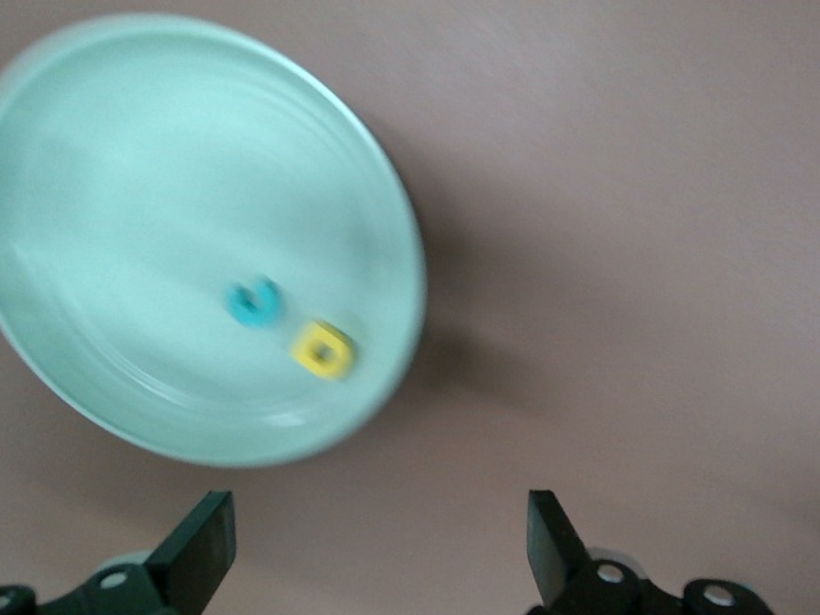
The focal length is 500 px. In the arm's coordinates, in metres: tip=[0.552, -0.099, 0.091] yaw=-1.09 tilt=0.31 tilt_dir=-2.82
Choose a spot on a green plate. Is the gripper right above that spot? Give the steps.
Green plate: pixel (141, 167)
Going straight down, the gripper lands at: (403, 359)
Offset right in the picture ≈ -0.115 m
Offset up in the picture ≈ 0.098 m
Picture right, in the arm's axes = (cos(yaw), sin(yaw)) = (cos(-1.09), sin(-1.09)) = (0.462, -0.887)
Picture up, in the arm's axes = (-sin(yaw), cos(yaw)) = (0.887, 0.462)
Move = offset right × picture right + offset up × picture up = -0.115 × (0.462, -0.887) + 0.098 × (0.887, 0.462) = (0.034, 0.147) m
New position = tip + move = (0.552, -0.099) + (0.034, 0.147) = (0.586, 0.048) m
Length of the move = √(0.034² + 0.147²) = 0.151 m
Lined up (within 0.02 m)? 0.151 ≥ 0.02, so no
